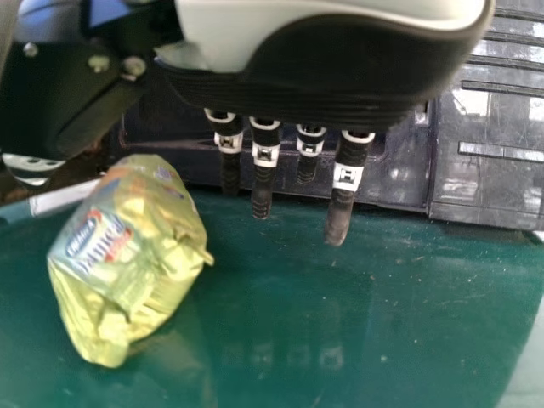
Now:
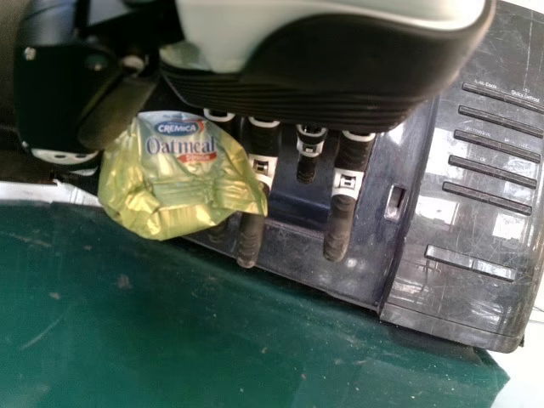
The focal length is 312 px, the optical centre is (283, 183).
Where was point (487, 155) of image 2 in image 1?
[497, 48]
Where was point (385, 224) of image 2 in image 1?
[417, 130]
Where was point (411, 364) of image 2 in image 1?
[465, 253]
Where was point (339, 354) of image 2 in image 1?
[399, 255]
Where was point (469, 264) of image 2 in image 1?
[501, 153]
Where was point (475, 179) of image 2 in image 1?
[490, 73]
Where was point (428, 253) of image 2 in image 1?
[461, 150]
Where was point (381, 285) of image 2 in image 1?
[425, 187]
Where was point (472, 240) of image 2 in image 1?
[499, 130]
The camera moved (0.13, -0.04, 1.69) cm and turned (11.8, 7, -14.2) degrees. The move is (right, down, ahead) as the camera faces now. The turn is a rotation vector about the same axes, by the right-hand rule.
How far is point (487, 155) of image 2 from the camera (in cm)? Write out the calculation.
In image 1: (497, 48)
Lens distortion: too large to triangulate
Depth ≈ 16.7 cm
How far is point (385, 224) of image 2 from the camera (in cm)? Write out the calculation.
In image 1: (417, 130)
Lens distortion: too large to triangulate
Depth ≈ 20.8 cm
